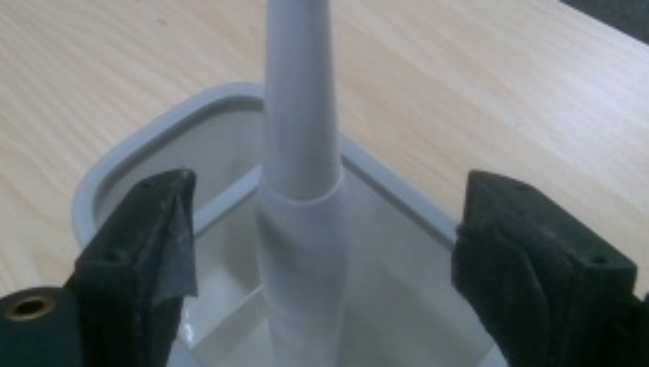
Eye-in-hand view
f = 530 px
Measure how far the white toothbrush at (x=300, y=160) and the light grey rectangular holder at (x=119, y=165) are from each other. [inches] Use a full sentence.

The estimated distance from the light grey rectangular holder at (x=119, y=165) to the white toothbrush at (x=300, y=160) is 3.1in.

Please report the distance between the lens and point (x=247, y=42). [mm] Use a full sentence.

The depth of point (x=247, y=42) is 335mm.

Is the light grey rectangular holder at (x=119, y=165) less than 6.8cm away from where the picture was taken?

No.

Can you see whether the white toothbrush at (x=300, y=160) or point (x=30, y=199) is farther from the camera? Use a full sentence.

Looking at the white toothbrush at (x=300, y=160) and point (x=30, y=199), the one further back is point (x=30, y=199).

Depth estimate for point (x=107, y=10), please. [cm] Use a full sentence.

From the viewpoint of this photo, point (x=107, y=10) is 34.7cm away.

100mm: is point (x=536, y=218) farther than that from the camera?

No.

